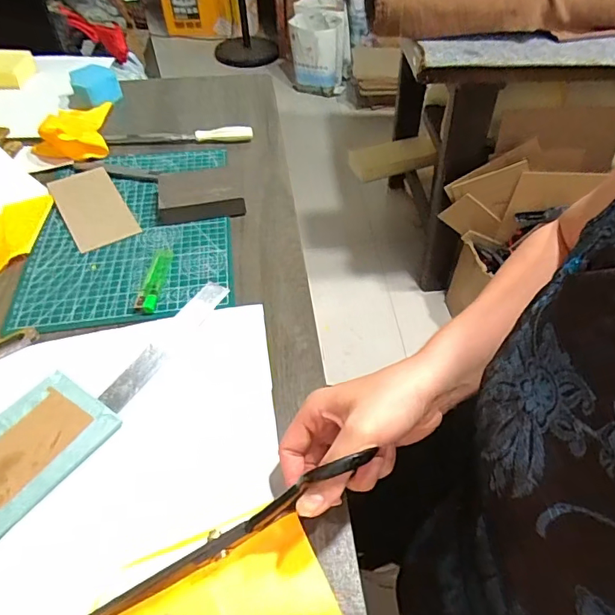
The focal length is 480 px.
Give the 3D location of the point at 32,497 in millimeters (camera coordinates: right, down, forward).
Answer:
(-200, 139, 380)

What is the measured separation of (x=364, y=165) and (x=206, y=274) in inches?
46.60

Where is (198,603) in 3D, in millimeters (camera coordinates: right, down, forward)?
(-70, 193, 331)

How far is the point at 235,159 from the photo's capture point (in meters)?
0.689

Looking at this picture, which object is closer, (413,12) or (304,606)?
(304,606)

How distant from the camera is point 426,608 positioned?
41.7 centimetres

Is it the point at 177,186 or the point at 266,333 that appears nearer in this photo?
the point at 266,333

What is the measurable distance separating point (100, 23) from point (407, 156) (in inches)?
38.53

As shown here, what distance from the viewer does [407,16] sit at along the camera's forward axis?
864 millimetres

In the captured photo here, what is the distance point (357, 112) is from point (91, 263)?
194.3 cm

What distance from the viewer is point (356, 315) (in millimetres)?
1423

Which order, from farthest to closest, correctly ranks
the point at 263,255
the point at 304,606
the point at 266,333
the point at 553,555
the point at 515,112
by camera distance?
the point at 515,112
the point at 263,255
the point at 266,333
the point at 304,606
the point at 553,555

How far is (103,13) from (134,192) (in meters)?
1.104

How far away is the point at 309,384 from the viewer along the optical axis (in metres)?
0.445

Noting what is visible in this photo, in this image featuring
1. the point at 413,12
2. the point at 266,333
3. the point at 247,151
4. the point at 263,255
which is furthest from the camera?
the point at 413,12

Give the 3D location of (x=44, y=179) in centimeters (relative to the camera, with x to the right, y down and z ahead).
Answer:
(-32.8, -16.3, 63.5)

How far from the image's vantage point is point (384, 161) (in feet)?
5.149

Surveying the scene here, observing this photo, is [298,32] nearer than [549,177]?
No

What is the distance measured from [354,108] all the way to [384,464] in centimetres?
214.2

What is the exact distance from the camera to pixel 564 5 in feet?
2.865

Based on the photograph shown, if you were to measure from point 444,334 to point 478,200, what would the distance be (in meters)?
0.872

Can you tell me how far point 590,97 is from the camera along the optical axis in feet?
3.491

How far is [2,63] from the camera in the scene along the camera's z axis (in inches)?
31.68
